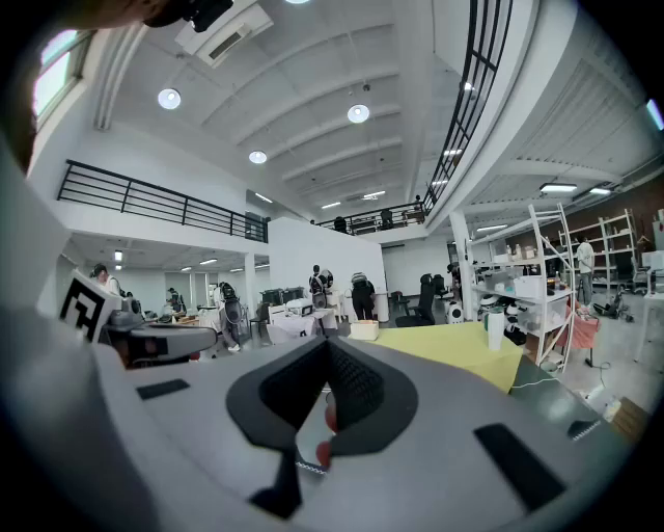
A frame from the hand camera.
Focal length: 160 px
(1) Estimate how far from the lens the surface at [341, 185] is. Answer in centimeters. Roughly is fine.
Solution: The camera is 781 centimeters from the surface at [341, 185].
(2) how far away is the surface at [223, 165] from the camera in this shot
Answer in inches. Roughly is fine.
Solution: It's about 166 inches away.
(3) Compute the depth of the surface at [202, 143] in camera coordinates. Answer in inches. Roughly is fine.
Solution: Close to 135 inches.
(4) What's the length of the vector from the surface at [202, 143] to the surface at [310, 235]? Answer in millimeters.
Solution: roughly 4735 millimeters
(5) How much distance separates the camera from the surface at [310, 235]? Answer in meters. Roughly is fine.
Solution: 4.97 meters or so.
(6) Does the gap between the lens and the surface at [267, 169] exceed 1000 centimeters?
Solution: Nope
